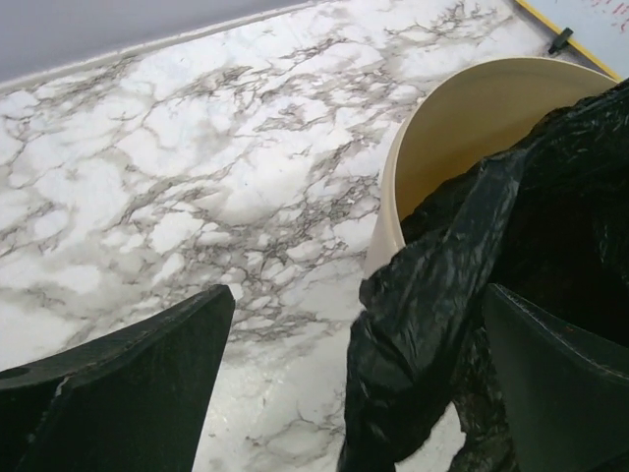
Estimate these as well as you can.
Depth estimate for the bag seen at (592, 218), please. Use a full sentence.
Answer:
In this image, the depth of the bag is roughly 28 cm.
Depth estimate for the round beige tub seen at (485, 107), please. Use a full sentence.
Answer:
In this image, the depth of the round beige tub is roughly 33 cm.
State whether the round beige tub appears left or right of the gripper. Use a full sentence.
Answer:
From the hand's current position, the round beige tub is to the right.
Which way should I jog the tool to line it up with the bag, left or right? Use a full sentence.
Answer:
The lateral correction needed for the bag is to the right.
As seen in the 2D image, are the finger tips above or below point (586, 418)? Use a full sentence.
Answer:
In the 2D image, the finger tips are above point (586, 418).
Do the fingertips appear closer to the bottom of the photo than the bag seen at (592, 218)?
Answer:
Yes.
